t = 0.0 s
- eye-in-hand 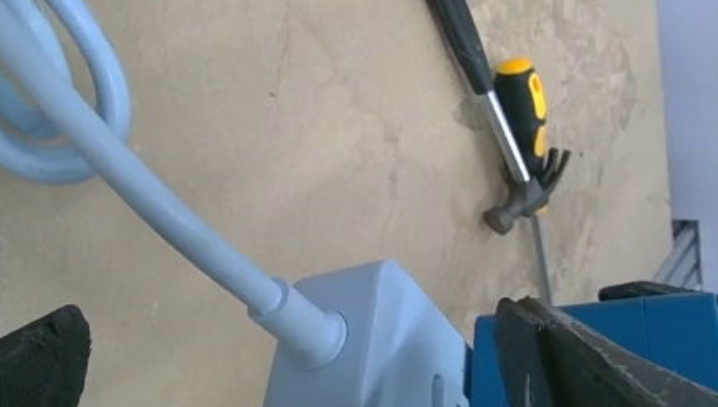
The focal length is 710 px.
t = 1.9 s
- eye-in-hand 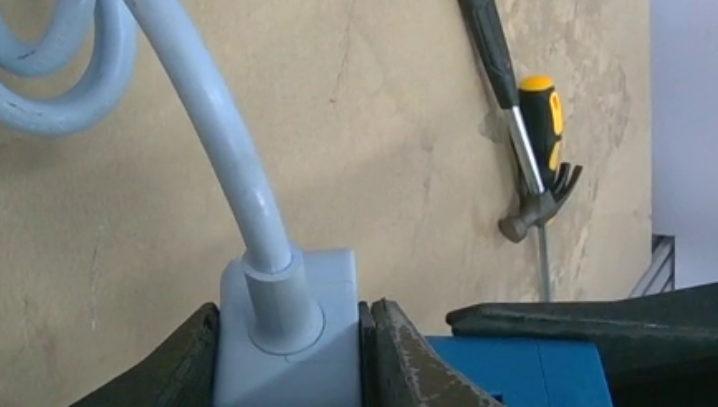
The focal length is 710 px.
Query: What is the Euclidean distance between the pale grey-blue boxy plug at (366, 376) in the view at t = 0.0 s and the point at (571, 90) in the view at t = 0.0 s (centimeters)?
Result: Best guess: 43.7 centimetres.
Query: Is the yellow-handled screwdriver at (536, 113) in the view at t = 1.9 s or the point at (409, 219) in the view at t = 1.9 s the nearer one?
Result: I'd say the point at (409, 219) in the view at t = 1.9 s.
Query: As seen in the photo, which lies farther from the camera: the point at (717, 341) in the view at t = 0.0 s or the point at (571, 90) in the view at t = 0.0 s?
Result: I think the point at (571, 90) in the view at t = 0.0 s.
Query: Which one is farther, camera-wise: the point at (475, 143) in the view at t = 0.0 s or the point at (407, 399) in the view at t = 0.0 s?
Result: Probably the point at (475, 143) in the view at t = 0.0 s.
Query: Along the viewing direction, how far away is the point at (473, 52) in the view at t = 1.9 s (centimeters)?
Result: Approximately 41.5 centimetres.
